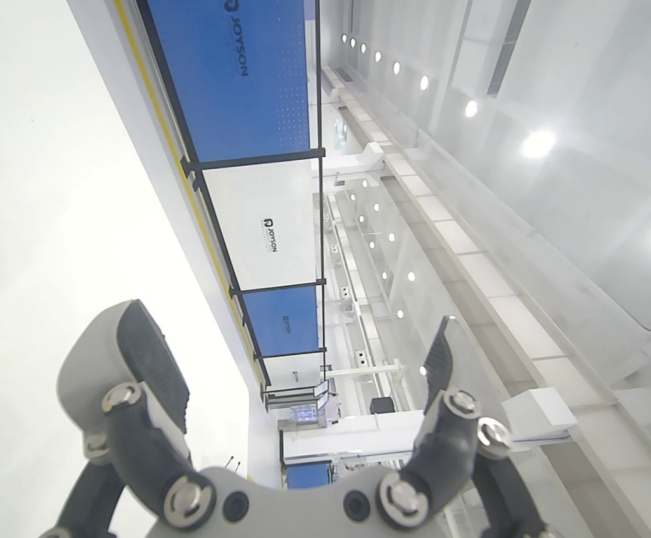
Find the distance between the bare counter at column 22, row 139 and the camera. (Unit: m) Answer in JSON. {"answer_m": 0.19}
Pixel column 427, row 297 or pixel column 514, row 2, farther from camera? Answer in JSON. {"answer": "pixel column 427, row 297"}
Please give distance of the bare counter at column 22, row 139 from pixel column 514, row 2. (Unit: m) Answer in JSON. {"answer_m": 4.30}
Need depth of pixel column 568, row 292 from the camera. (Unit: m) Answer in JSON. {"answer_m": 3.01}
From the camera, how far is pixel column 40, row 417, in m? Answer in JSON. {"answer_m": 0.18}
